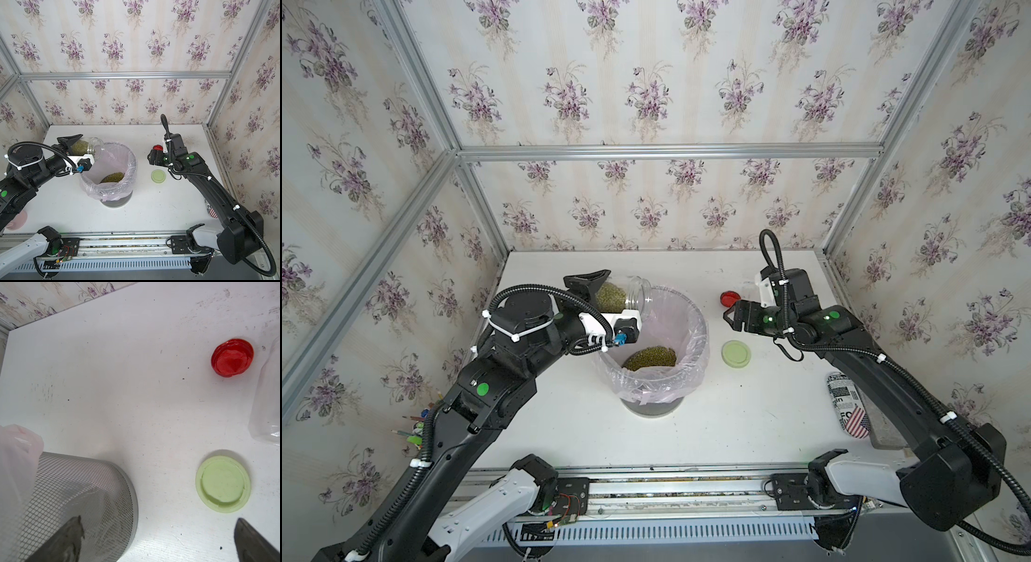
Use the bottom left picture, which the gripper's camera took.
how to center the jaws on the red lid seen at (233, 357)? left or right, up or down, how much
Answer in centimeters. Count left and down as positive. (-12.9, -6.4)
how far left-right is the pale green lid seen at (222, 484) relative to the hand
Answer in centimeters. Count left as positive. -10.2
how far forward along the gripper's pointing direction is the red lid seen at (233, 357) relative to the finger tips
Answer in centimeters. 25.1
